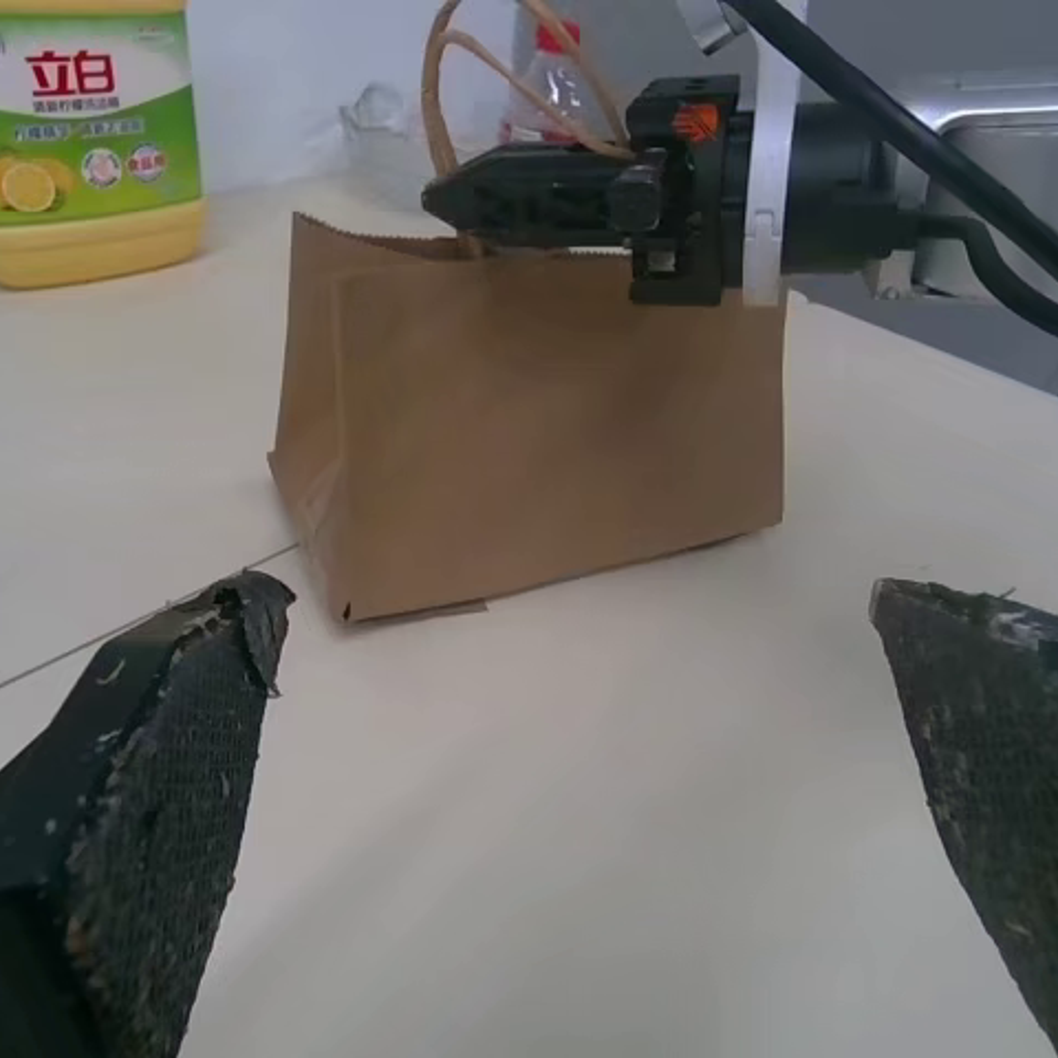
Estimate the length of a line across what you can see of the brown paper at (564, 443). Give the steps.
True size ~ 20.2 cm
Endpoints: (281, 414), (781, 466)
Size in the image = sqrt((781 - 281)**2 + (466 - 414)**2) = 503 px
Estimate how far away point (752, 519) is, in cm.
37.2
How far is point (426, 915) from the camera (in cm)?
23.4
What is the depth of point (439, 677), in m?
0.30
